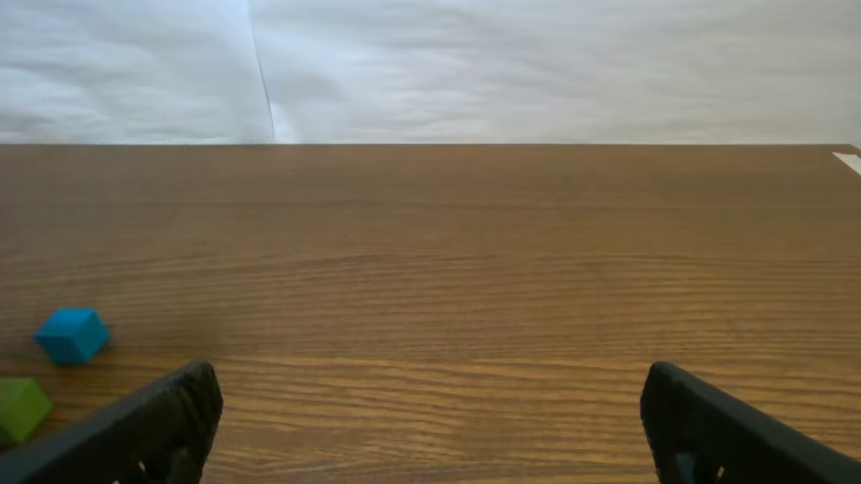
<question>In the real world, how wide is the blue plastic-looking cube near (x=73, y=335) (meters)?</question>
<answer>about 0.039 m</answer>
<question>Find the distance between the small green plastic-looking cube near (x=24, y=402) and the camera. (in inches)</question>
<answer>about 10.0 in</answer>
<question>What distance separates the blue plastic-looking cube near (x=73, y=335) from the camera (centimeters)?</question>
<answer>about 29.6 cm</answer>
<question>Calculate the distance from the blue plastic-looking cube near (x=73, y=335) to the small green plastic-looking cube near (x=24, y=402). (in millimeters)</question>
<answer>about 51 mm</answer>
